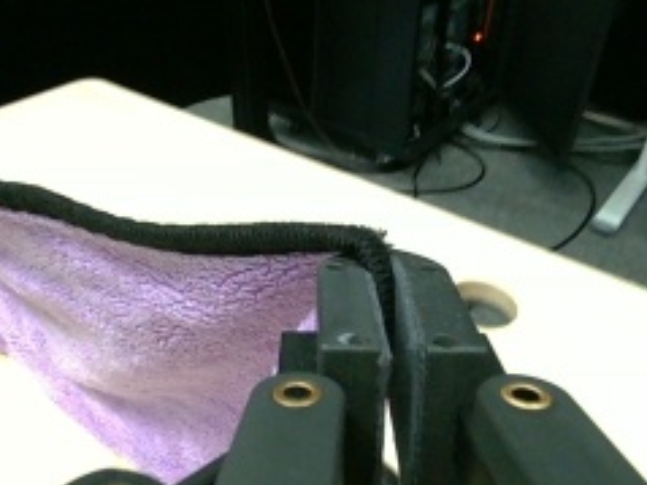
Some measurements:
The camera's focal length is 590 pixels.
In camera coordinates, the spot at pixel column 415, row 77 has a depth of one hundred seventy-three centimetres.
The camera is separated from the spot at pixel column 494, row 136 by two hundred four centimetres.
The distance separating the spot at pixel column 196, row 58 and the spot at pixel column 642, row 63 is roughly one hundred fifty-one centimetres.
